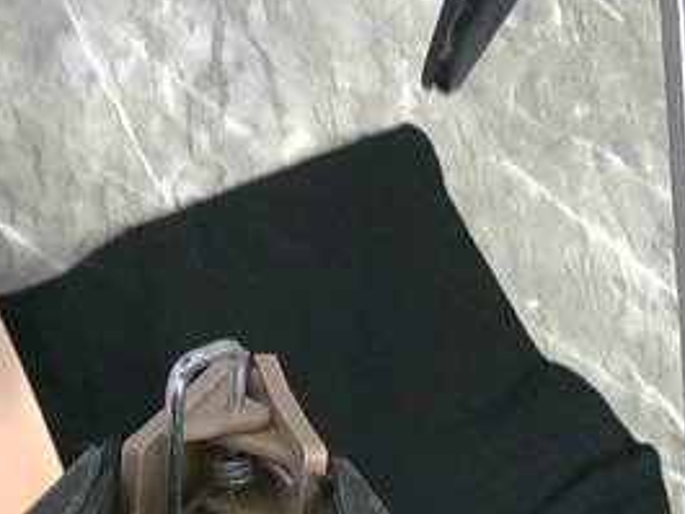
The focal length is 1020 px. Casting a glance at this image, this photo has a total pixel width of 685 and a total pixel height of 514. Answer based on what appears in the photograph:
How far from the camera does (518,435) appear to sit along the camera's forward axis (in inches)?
13.35

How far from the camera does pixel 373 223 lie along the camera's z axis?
0.34 meters

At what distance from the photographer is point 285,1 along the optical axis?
354 millimetres

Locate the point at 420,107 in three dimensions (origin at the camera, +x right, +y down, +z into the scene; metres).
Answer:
(0.027, -0.053, 0.371)

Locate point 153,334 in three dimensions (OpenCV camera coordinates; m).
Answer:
(-0.054, 0.022, 0.287)

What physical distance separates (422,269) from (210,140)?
8.3 cm

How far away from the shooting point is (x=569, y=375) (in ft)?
1.17

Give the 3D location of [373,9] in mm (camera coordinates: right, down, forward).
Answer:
(10, -88, 374)

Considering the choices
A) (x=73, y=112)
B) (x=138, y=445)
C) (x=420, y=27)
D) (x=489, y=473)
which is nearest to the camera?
(x=138, y=445)

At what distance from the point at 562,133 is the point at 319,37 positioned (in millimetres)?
108

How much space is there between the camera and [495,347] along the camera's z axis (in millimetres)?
351

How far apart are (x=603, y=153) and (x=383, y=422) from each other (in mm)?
159

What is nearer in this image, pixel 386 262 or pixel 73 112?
pixel 73 112

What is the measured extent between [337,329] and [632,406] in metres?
0.13

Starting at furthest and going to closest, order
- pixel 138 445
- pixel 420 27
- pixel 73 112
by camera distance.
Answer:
pixel 420 27 → pixel 73 112 → pixel 138 445

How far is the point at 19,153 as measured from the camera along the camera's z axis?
0.945 feet

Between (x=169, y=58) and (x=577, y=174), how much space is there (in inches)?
6.60

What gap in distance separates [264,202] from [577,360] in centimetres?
13.4

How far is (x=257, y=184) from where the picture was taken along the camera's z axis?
1.057ft

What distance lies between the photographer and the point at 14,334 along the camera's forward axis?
262mm

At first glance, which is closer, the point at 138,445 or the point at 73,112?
the point at 138,445

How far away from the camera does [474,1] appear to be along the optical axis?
14.5 centimetres
